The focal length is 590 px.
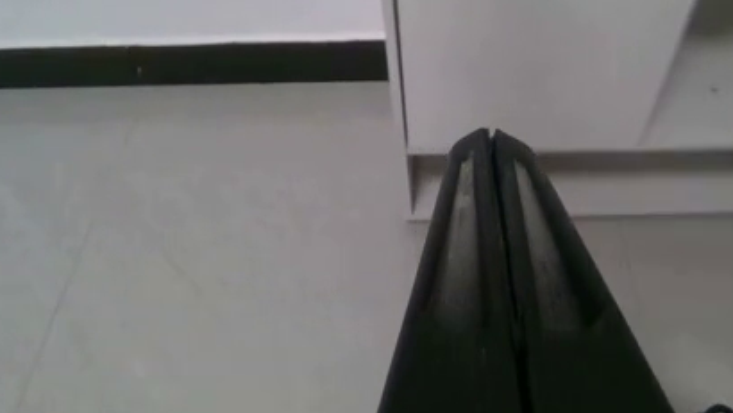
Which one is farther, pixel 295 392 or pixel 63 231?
pixel 63 231

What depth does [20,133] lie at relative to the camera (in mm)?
822

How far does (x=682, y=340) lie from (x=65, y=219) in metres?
0.709

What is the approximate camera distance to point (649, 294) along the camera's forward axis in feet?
2.006

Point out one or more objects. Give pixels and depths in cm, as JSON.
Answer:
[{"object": "floor", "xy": [142, 292], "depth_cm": 67.8}]

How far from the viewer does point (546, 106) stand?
0.513 m

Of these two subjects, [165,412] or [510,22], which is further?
[165,412]

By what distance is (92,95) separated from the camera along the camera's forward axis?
0.847 m

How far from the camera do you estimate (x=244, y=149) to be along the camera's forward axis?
772 millimetres

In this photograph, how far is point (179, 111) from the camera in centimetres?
81.5

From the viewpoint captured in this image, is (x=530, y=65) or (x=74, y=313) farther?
(x=74, y=313)

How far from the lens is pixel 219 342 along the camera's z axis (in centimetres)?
63.7

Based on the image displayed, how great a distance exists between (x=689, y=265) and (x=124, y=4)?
2.445 ft

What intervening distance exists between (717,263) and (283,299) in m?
0.487

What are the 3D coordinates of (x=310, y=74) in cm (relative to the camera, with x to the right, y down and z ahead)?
(-7.6, -18.1, 81.0)

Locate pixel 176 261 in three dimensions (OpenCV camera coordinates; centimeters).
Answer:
(-21.1, 6.1, 69.5)

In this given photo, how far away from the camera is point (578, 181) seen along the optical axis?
2.209 feet

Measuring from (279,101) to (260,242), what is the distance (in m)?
0.216
